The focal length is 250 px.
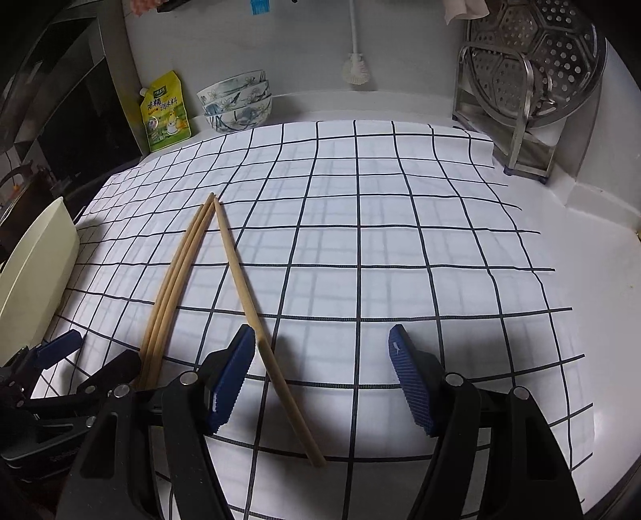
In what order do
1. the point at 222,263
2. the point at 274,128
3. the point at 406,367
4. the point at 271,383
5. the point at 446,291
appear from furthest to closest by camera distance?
the point at 274,128
the point at 222,263
the point at 446,291
the point at 271,383
the point at 406,367

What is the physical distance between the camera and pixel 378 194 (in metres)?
0.204

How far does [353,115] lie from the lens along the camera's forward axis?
364 millimetres

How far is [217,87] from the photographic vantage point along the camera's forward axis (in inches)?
9.93

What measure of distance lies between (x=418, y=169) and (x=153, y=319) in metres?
0.274

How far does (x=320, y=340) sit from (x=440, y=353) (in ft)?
0.219

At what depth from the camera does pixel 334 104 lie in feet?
1.227

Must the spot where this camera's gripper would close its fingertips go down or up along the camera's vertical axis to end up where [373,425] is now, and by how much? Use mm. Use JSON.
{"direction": "down", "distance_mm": 37}

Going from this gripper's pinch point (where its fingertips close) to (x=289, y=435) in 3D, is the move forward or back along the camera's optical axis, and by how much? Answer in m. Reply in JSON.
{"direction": "back", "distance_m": 0.028}

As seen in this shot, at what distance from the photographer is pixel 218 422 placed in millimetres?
63

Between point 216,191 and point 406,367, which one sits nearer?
point 406,367

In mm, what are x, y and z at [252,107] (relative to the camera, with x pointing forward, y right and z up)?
(294, -102, 244)

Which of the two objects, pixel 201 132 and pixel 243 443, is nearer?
pixel 243 443

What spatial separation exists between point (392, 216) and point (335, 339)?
10.9 centimetres

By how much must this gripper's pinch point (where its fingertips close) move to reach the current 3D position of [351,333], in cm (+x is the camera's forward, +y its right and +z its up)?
(0.3, 1.5, 0.3)

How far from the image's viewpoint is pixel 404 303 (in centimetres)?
13.9

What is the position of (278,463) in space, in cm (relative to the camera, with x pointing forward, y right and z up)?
(9.1, -2.1, -9.2)

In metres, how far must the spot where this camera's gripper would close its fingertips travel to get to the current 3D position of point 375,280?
0.051

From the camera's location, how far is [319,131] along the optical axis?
0.269 m

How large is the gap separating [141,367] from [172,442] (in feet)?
0.363

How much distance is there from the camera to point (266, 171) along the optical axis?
25.1 cm

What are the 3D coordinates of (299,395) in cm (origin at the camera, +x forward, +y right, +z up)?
(11.4, -1.1, -6.2)

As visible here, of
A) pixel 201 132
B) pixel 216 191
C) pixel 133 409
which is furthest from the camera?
pixel 201 132

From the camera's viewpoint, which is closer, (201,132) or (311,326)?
(311,326)

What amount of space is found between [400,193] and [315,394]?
0.575ft

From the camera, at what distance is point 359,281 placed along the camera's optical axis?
15.3cm
